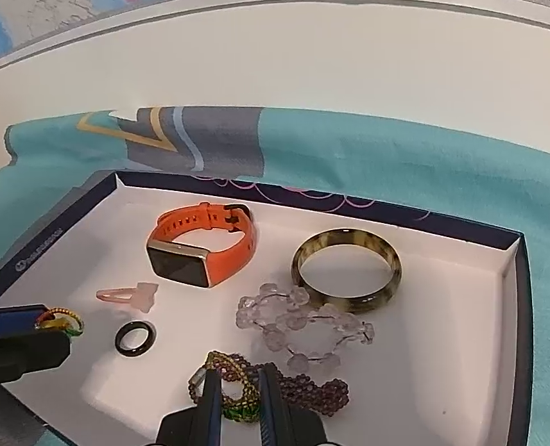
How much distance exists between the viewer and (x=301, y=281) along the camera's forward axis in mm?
206

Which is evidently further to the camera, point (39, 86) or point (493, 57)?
point (39, 86)

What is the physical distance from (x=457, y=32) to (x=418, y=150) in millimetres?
94

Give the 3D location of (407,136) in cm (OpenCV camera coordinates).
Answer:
(9.8, -6.7, 27.8)

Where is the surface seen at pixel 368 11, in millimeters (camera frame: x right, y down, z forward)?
(70, -155, 251)

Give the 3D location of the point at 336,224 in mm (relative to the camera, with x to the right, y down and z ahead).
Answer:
(38, 1, 240)

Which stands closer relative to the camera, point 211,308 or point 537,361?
point 537,361

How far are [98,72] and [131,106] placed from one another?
59 millimetres

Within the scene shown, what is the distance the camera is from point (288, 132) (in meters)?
0.315

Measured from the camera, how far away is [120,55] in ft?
1.194

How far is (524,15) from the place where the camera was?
0.199m

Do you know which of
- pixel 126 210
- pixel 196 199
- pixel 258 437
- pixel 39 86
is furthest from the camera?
pixel 39 86

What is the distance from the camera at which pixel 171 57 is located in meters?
0.344

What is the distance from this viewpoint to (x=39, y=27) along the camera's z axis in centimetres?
37.9

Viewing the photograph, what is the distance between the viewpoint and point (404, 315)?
0.625ft

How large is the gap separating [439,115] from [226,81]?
0.602 ft

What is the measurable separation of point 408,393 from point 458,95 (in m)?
0.211

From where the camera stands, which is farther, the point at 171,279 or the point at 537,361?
the point at 171,279

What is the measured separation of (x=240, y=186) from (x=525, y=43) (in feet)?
0.745

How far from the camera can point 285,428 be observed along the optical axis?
3.32 inches

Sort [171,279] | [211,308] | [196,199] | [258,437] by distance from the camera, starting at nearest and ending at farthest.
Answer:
1. [258,437]
2. [211,308]
3. [171,279]
4. [196,199]

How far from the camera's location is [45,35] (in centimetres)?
38.3

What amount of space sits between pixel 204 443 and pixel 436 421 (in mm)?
113
